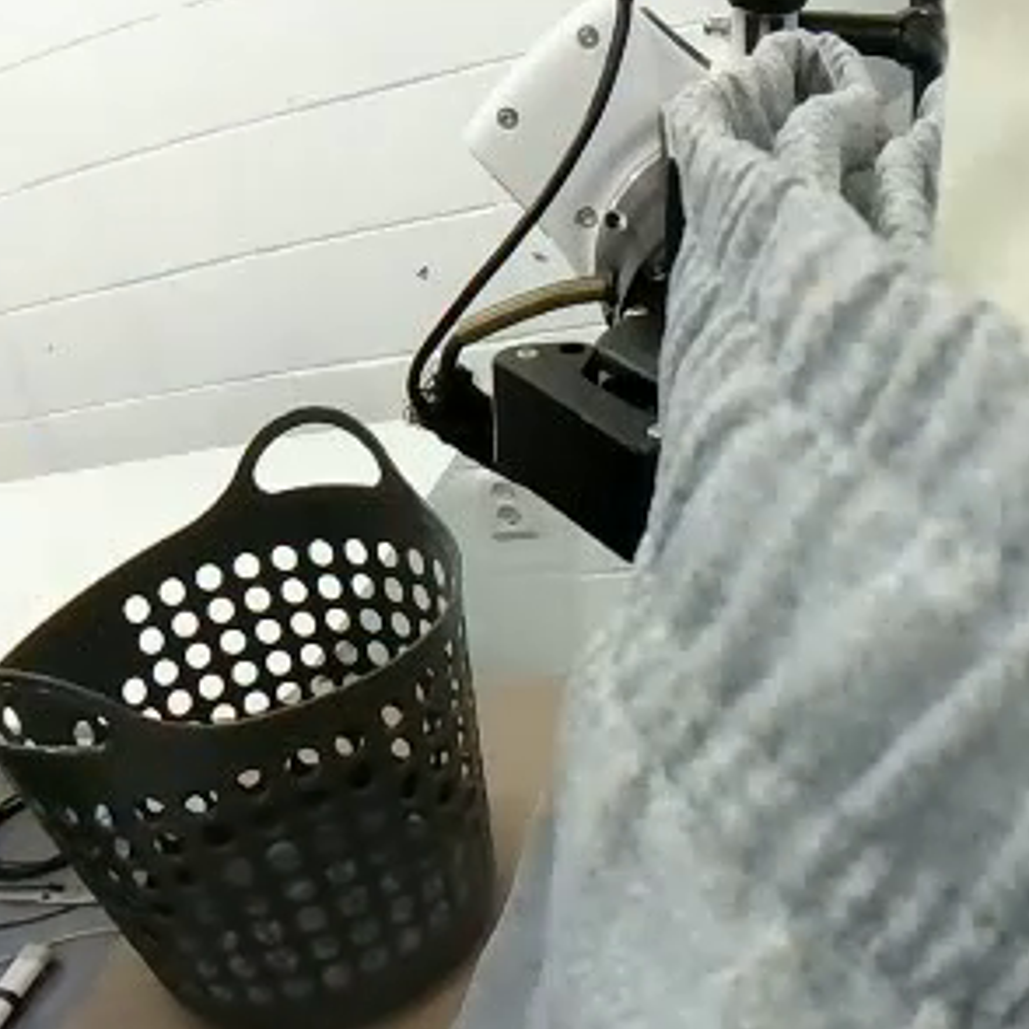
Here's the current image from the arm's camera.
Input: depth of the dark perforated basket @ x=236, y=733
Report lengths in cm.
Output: 48.2 cm, roughly.
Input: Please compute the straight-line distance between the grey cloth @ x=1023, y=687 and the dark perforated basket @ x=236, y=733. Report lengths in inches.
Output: They're about 17.4 in apart.
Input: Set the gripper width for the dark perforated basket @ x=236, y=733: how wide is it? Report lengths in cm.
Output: About 20.2 cm, judging by the image.
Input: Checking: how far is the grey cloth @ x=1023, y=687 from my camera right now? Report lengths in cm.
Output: Close to 6.4 cm.
